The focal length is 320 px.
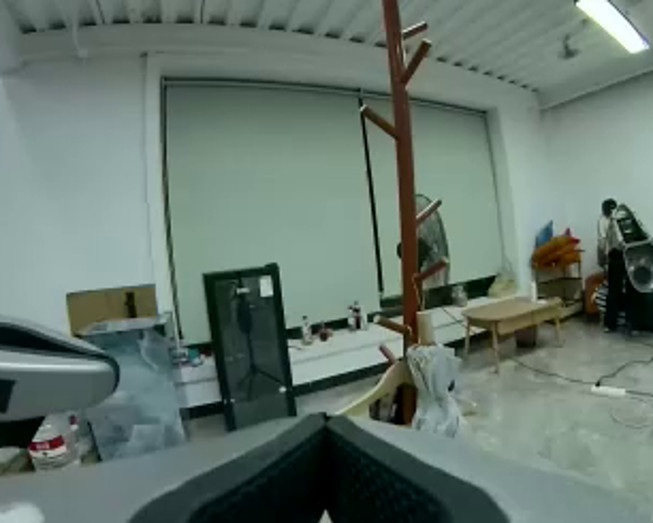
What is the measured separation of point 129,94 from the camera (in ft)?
6.290

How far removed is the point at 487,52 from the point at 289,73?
193.9cm

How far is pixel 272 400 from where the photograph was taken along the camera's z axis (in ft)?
5.277

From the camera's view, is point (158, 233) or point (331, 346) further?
point (331, 346)

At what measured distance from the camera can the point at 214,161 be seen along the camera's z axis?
231.1 cm

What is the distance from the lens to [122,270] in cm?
193.3

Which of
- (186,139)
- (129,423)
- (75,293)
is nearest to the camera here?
(129,423)

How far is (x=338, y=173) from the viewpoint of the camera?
2687 millimetres

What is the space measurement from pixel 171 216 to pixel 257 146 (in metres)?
0.853

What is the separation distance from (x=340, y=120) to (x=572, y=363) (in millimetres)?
2794

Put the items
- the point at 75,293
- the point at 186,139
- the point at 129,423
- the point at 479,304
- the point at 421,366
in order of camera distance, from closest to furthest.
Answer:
the point at 421,366 < the point at 129,423 < the point at 75,293 < the point at 186,139 < the point at 479,304

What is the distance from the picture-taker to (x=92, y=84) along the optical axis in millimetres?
1809

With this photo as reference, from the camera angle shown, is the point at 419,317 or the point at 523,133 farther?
the point at 523,133

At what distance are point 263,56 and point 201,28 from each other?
512mm

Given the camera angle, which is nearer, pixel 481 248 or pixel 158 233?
pixel 158 233

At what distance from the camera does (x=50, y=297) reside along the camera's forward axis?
68.39 inches

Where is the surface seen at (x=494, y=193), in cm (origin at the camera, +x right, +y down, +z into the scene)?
(189.4, -77.0, 336.6)

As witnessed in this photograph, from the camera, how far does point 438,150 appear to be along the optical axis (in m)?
3.092

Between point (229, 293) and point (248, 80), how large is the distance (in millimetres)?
1839

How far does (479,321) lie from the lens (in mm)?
2429

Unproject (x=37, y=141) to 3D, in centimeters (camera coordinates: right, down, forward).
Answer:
(-197.1, -81.2, 167.8)

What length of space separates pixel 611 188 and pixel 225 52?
4.096m

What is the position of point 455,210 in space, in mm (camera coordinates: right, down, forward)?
(1326, -525, 3156)
